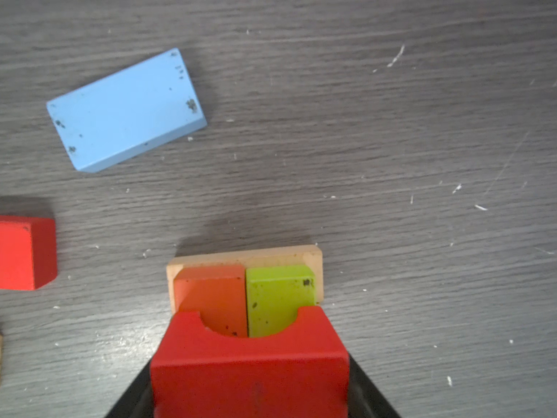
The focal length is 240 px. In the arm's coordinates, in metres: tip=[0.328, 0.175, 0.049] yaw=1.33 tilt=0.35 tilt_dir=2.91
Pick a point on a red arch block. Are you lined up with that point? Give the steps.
Red arch block: at (215, 389)
Spot straight below the gripper: (255, 355)
Offset right in the image ~ -0.012 m
Offset up in the image ~ 0.005 m (measured in the arm's xy plane; from this camera angle, the point appears below the landing spot)
Image right, in the arm's axes = (cos(yaw), sin(yaw)) = (cos(1.33), sin(1.33)) = (0.238, 0.971)
Image up, in the arm's axes = (-sin(yaw), cos(yaw)) = (-0.971, 0.238)
Move = offset right * image right + offset up * image up = -0.012 * (0.238, 0.971) + 0.005 * (-0.971, 0.238) = (-0.008, -0.010) m
Goal = tip + move = (0.328, 0.175) + (-0.008, -0.010) = (0.320, 0.165) m
Distance to move = sqrt((-0.008)**2 + (-0.010)**2) = 0.013 m
Lined up (within 0.02 m)? 0.013 < 0.02, so yes
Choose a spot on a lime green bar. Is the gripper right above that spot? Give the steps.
Lime green bar: at (280, 288)
Spot straight below the gripper: (255, 355)
Offset right in the image ~ 0.010 m
Offset up in the image ~ 0.023 m
Image right, in the arm's axes = (cos(yaw), sin(yaw)) = (cos(1.33), sin(1.33)) = (0.238, 0.971)
Image up, in the arm's axes = (-sin(yaw), cos(yaw)) = (-0.971, 0.238)
Move = offset right * image right + offset up * image up = 0.010 * (0.238, 0.971) + 0.023 * (-0.971, 0.238) = (-0.020, 0.015) m
Goal = tip + move = (0.328, 0.175) + (-0.020, 0.015) = (0.308, 0.190) m
Distance to move = sqrt((-0.020)**2 + 0.015**2) = 0.025 m
Lined up (within 0.02 m)? 0.025 >= 0.02, so no
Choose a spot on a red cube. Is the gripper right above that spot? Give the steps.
Red cube: at (8, 246)
Spot straight below the gripper: (255, 355)
Offset right in the image ~ -0.111 m
Offset up in the image ~ 0.037 m
Image right, in the arm's axes = (cos(yaw), sin(yaw)) = (cos(1.33), sin(1.33)) = (0.238, 0.971)
Image up, in the arm's axes = (-sin(yaw), cos(yaw)) = (-0.971, 0.238)
Move = offset right * image right + offset up * image up = -0.111 * (0.238, 0.971) + 0.037 * (-0.971, 0.238) = (-0.062, -0.099) m
Goal = tip + move = (0.328, 0.175) + (-0.062, -0.099) = (0.266, 0.076) m
Distance to move = sqrt((-0.062)**2 + (-0.099)**2) = 0.117 m
Lined up (within 0.02 m)? 0.117 >= 0.02, so no
